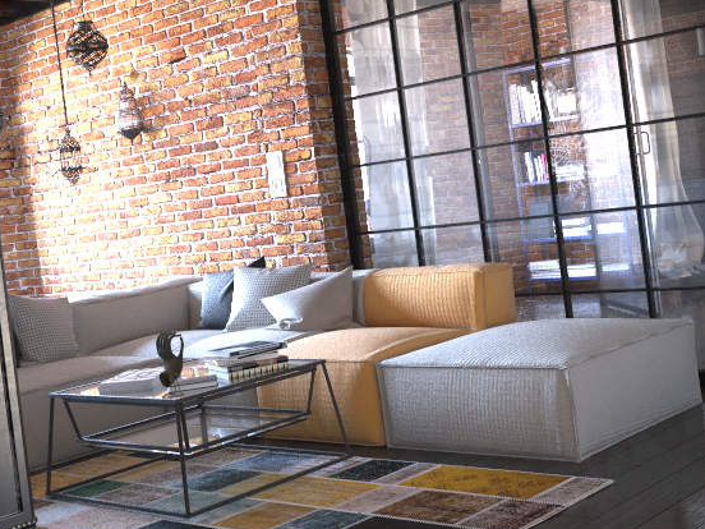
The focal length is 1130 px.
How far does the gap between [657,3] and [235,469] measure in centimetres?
272

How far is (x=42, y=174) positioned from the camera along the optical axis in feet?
26.0

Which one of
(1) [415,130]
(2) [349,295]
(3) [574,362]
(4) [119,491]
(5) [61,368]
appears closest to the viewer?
(3) [574,362]

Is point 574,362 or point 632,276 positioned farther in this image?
point 632,276

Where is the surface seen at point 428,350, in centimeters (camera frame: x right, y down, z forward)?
(30, 34, 460)

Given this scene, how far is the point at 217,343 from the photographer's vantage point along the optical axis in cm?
544

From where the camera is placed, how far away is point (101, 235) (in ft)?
24.8

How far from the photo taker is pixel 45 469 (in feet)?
16.2

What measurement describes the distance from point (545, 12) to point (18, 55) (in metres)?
4.21

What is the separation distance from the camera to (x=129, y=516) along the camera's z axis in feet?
13.0

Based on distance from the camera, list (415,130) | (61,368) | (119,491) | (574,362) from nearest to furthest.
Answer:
(574,362) → (119,491) → (61,368) → (415,130)

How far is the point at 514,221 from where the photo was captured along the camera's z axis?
18.6 ft

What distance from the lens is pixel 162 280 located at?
283 inches

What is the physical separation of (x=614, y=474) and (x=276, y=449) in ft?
4.75

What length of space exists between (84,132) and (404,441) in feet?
12.9

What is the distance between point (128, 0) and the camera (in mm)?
7083

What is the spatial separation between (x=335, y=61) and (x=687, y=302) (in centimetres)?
235

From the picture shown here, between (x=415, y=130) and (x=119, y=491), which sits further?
(x=415, y=130)

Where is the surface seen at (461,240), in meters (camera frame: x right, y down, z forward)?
(0.56, -0.12, 5.87)

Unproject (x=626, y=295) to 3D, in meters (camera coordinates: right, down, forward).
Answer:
(1.26, 0.14, 5.31)

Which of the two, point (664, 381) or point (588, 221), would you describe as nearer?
point (664, 381)

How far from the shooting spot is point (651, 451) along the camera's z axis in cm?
409

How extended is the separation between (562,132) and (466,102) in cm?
56
